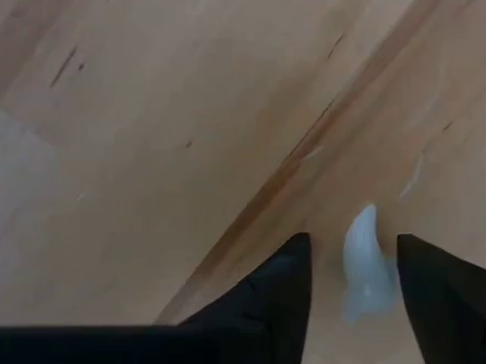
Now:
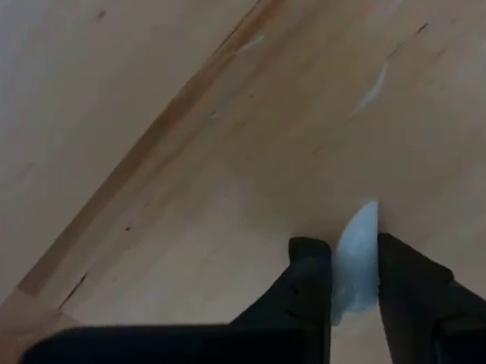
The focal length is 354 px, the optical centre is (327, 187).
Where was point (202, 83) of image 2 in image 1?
[272, 187]
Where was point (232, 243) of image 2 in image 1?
hidden
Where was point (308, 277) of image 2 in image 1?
on the gripper
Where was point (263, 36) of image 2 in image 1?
[323, 145]
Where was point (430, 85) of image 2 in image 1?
[457, 169]
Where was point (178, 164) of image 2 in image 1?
[250, 257]
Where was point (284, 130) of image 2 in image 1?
[342, 218]
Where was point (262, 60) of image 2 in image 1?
[322, 164]
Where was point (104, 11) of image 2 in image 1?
[192, 138]
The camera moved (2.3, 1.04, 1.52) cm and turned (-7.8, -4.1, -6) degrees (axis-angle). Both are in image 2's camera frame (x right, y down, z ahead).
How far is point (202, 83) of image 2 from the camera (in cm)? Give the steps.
Same point in image 1: (272, 187)
Lens distortion: small
Corrected for the turn = (272, 187) rotated by (7.8, 4.1, 6) degrees = (300, 134)
Disparity in x = 300 - 202 = 98 px
Pixels from centre = 300 - 327 = -27 px
Depth = (focal length * move right - pixels from centre * move ahead) / disparity = (354 * 2.3 - (-27) * 1.52) / 98 = (814.2 - (-41.04)) / 98 = 855.24 / 98 = 8.7 cm
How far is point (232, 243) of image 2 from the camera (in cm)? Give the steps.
Same point in image 1: hidden, so can't triangulate
Estimated depth ~ 10.4 cm
